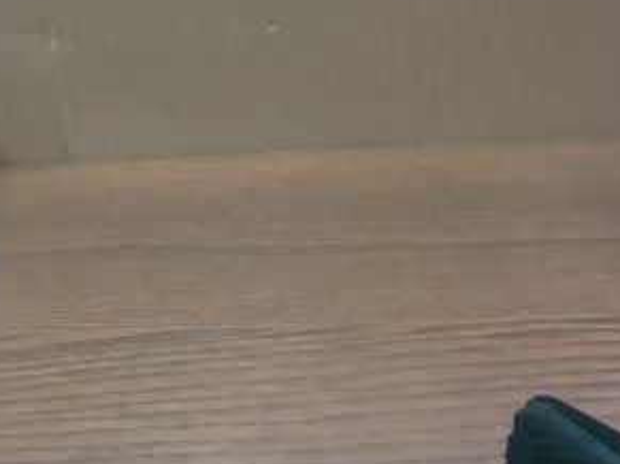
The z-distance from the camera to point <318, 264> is 0.47 meters.
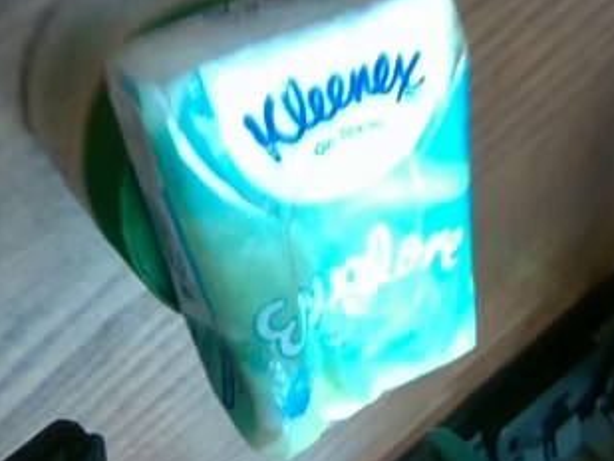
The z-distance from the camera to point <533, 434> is 0.35 meters.
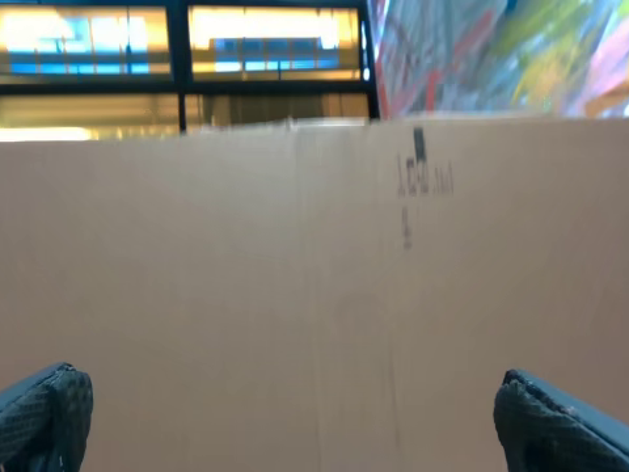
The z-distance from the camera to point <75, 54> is 2.18 meters.
